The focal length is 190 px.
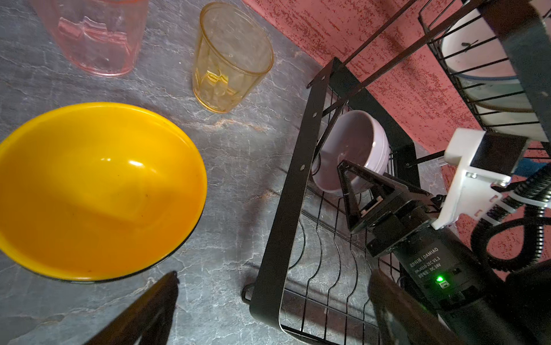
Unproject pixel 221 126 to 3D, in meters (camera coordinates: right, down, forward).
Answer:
(-0.071, -0.058, 0.266)

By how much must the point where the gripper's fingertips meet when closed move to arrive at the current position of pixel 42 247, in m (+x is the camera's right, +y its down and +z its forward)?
(-0.129, -0.011, 0.015)

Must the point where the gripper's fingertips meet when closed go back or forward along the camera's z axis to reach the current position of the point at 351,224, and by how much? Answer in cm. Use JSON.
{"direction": "forward", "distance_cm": 10.5}

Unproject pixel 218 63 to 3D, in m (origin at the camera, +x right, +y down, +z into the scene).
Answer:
(-0.054, -0.099, 0.191)

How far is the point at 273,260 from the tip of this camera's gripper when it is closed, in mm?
103

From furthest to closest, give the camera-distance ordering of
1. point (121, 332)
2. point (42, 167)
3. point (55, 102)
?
point (55, 102) → point (42, 167) → point (121, 332)

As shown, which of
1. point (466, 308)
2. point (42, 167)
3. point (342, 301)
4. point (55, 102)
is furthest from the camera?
point (342, 301)

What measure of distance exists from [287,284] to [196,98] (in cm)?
25.4

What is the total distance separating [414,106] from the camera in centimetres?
58.2

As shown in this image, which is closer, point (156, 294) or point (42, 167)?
point (156, 294)

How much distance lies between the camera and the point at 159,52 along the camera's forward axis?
24.9 cm

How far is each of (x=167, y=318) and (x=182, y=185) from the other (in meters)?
0.103

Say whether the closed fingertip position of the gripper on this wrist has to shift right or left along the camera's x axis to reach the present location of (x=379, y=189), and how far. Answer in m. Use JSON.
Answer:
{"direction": "right", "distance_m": 0.103}

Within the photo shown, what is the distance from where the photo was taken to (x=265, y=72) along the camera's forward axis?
0.212 metres

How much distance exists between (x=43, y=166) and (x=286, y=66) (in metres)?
0.372

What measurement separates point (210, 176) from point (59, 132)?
0.422 ft

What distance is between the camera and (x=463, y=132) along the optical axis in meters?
0.175

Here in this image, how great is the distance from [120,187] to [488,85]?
35.7 centimetres

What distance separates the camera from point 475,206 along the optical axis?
164mm

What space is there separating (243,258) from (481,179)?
236mm

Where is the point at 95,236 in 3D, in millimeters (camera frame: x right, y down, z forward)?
(-129, 44, 140)

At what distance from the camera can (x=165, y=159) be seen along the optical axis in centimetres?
17.6

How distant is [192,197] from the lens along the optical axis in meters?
0.160

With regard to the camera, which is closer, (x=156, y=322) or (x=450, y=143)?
(x=156, y=322)

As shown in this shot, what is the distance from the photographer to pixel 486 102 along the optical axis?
0.205 metres

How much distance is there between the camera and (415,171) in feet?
1.389
